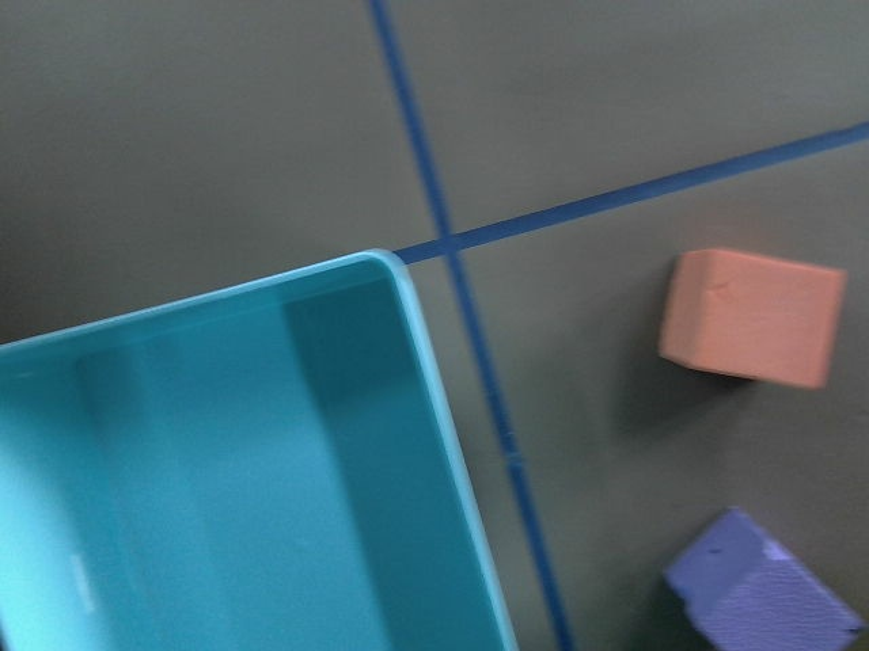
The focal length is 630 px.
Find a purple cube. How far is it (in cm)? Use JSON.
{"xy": [752, 597], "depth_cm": 33.2}
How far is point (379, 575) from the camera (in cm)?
41.1
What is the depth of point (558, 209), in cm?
38.1
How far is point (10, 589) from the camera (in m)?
0.375
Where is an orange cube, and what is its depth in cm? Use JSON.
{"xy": [747, 315], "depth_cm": 33.2}
